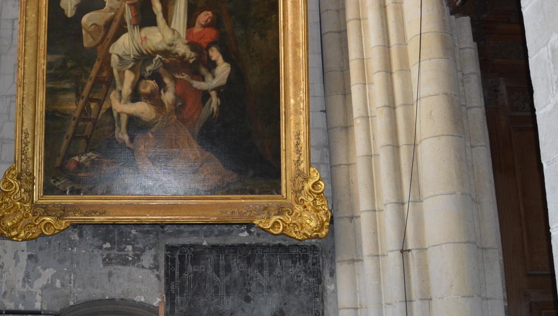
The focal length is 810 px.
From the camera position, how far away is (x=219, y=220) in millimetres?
7751

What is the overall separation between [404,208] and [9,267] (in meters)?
3.86

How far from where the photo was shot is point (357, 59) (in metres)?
7.69

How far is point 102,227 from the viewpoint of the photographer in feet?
26.4

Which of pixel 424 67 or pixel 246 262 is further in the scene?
pixel 246 262

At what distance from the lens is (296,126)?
7948 mm

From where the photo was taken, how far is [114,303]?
7.85 meters

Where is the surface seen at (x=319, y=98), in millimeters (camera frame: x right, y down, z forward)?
(426, -631, 8648)

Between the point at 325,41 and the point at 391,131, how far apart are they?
1.71 meters

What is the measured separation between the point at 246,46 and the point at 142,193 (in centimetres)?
179

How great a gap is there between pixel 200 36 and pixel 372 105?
6.04 ft

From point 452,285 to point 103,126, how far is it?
3.60m

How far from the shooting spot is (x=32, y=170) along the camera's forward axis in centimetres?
758

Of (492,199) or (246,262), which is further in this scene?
(246,262)

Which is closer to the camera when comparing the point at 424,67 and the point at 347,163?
the point at 424,67

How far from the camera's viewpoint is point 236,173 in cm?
787

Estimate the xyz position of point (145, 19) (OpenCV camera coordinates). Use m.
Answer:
(-1.32, -1.37, 7.90)

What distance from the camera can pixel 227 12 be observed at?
26.4 feet

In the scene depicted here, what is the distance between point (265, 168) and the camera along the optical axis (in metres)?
7.91

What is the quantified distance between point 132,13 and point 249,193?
83.1 inches

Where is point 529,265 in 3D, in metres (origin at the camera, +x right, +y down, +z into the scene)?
(2.24, 0.96, 7.42)
